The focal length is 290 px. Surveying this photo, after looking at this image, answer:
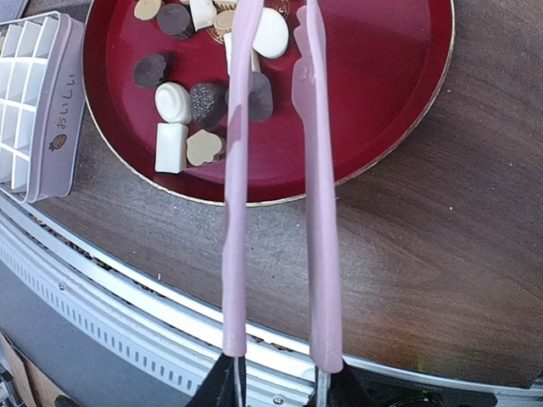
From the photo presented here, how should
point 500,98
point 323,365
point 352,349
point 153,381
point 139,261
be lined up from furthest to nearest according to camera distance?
point 153,381 > point 139,261 > point 352,349 > point 500,98 > point 323,365

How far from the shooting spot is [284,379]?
23.3 centimetres

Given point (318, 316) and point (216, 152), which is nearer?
point (318, 316)

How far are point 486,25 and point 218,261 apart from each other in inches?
11.50

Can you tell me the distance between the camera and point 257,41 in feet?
0.569

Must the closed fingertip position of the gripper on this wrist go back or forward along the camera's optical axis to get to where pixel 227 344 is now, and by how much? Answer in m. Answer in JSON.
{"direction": "back", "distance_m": 0.022}

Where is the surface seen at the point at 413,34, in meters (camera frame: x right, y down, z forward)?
(0.100, -0.121, 0.168)

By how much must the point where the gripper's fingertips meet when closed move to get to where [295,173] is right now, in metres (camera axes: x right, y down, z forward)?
(0.012, -0.074, 0.108)

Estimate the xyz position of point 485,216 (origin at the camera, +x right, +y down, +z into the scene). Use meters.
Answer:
(0.160, 0.012, 0.179)

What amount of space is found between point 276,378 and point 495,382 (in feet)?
0.752

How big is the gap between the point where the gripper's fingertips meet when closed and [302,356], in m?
0.160

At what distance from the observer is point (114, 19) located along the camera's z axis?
0.208 m

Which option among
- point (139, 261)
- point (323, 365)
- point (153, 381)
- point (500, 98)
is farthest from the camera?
point (153, 381)

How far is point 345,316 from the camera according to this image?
21.3cm

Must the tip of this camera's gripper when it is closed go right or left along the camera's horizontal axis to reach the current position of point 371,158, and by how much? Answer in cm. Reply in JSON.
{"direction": "right", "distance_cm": 5.6}

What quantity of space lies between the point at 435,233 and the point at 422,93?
0.100 meters

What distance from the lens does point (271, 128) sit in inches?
7.84

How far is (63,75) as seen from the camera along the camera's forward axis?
7.49 inches

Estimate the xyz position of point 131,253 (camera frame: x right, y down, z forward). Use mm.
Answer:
(-134, 48, 243)

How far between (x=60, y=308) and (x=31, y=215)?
0.124m

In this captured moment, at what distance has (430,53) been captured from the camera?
165 mm

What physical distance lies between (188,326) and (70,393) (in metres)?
0.341

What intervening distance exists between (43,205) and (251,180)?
0.865 feet

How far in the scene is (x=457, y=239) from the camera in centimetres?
18.6

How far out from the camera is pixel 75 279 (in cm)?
26.6

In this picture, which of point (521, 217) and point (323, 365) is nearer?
point (323, 365)
